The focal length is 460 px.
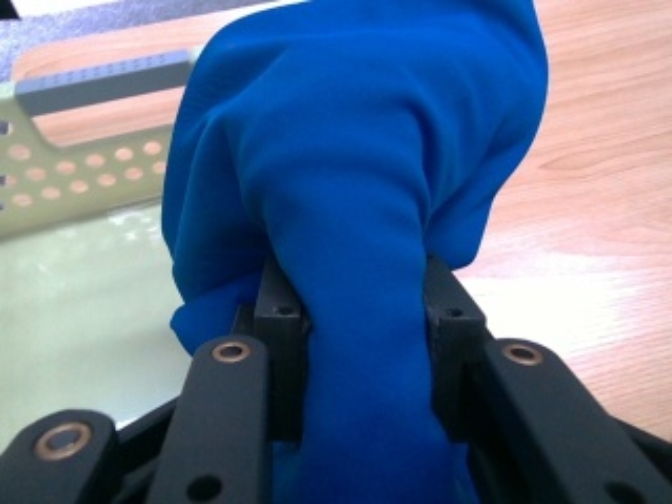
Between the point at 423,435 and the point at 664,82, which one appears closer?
the point at 423,435

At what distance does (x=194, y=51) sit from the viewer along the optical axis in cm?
21.0

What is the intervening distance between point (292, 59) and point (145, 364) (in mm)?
184

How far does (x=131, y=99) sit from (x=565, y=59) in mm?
313

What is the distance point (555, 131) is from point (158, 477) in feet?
1.056

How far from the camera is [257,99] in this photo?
0.087 m

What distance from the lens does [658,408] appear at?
0.222 metres

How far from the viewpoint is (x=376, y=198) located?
0.269ft

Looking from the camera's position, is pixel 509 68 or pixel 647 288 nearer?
pixel 509 68

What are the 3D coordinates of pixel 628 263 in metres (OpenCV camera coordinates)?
(0.161, 0.006, 0.260)

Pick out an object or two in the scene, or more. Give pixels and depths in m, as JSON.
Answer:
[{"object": "blue cloth", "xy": [360, 158], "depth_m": 0.082}]

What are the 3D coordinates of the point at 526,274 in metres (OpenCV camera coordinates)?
(0.103, 0.012, 0.254)

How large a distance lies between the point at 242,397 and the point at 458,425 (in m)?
0.039

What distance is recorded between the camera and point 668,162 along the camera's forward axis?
29.6 centimetres

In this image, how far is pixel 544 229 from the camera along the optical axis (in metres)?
0.268

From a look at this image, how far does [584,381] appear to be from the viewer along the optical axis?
22.7 centimetres

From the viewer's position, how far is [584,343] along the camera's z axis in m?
0.236

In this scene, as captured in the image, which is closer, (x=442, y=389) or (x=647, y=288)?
(x=442, y=389)
